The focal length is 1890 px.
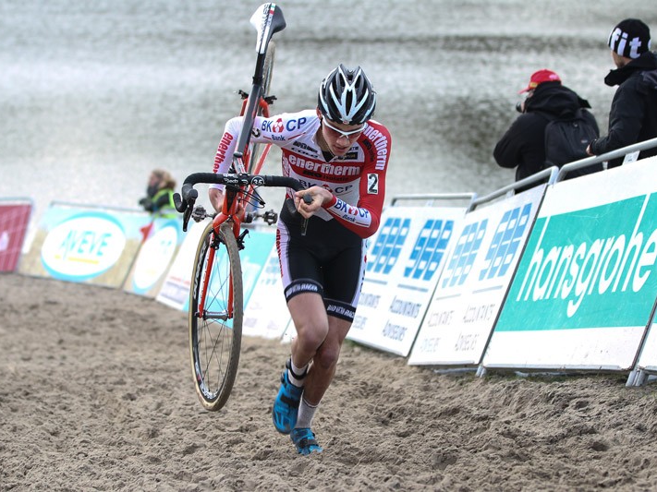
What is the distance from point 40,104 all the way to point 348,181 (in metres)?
64.9

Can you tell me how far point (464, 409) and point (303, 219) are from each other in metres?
2.91

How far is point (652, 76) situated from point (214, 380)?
13.1ft

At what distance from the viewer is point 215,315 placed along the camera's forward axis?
1199 cm

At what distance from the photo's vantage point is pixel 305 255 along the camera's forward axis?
1164 centimetres

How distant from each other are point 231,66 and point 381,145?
67.2m

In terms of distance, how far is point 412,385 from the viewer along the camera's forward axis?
16021 millimetres

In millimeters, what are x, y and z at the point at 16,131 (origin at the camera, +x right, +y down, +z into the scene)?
(-11457, -4203, 69228)

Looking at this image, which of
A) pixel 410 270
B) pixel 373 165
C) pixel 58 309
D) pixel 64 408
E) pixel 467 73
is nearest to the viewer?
pixel 373 165

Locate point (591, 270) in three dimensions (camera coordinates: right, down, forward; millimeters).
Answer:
(1862, 176, 13374)

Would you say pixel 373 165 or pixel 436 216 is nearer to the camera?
pixel 373 165

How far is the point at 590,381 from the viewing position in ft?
41.6

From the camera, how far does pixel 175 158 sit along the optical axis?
5912 centimetres

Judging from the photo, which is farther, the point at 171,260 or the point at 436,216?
the point at 171,260

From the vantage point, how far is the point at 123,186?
5614 cm

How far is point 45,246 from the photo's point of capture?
34712mm

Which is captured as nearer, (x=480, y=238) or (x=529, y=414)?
(x=529, y=414)

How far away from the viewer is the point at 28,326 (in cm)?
2456

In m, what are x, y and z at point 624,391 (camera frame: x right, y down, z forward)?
(1.87, 0.92, 11.97)

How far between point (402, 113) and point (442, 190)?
11717 millimetres

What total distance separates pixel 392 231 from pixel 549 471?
425 inches

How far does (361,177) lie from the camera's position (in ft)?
37.7

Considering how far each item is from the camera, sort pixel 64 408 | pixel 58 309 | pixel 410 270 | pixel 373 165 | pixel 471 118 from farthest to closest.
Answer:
pixel 471 118
pixel 58 309
pixel 410 270
pixel 64 408
pixel 373 165
